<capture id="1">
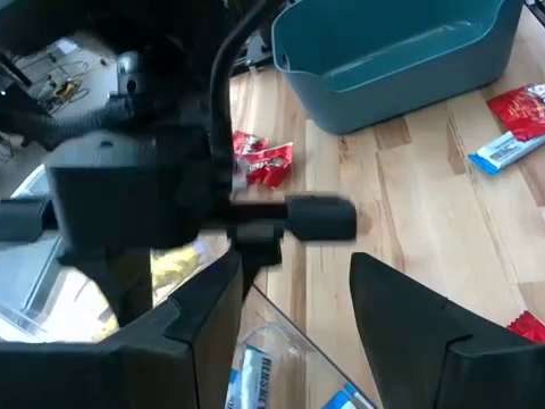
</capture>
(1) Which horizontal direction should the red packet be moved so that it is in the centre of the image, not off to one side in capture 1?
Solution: left
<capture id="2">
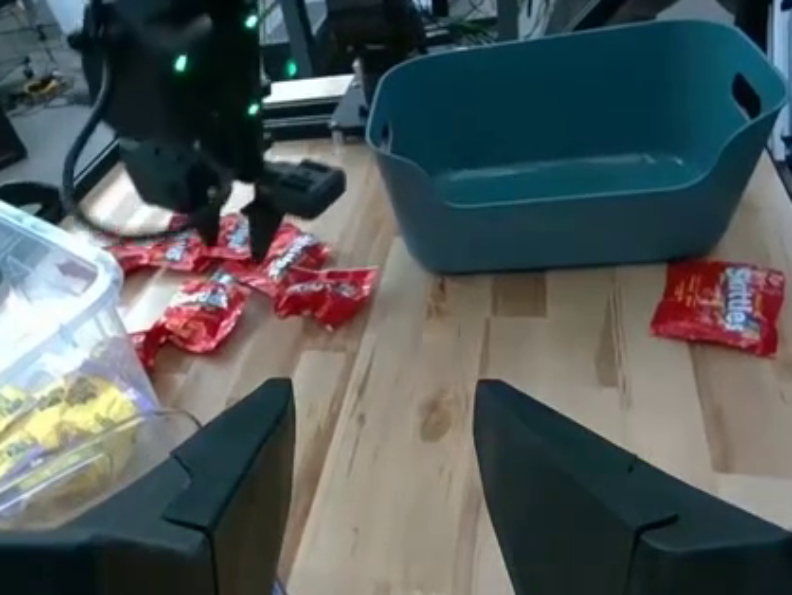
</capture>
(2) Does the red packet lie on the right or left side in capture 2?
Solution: right
